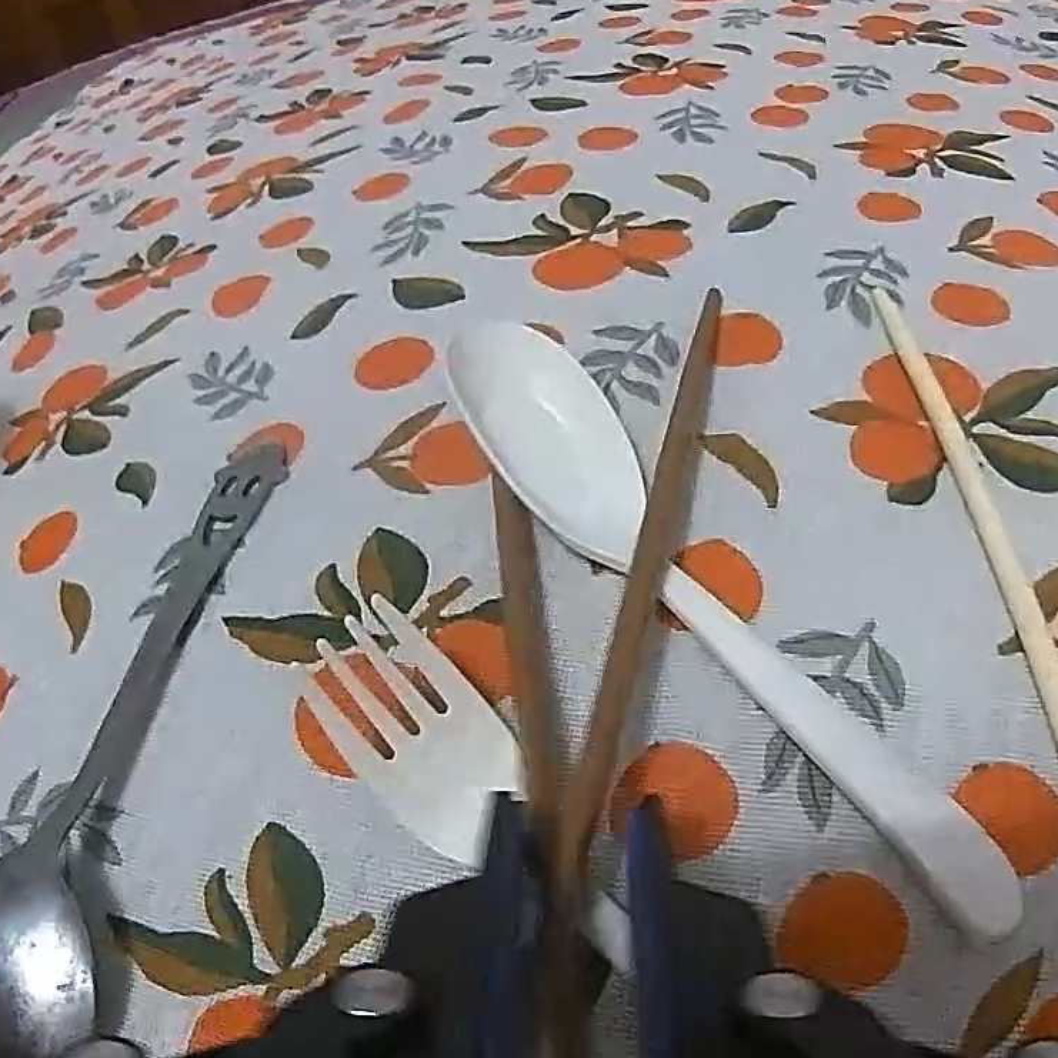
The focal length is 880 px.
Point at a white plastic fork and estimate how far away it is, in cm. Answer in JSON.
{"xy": [440, 768], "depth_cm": 14.7}
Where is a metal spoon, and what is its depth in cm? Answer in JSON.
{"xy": [20, 950], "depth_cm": 13.7}
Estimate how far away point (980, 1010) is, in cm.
10.9
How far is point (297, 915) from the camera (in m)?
0.14
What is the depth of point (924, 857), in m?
0.12
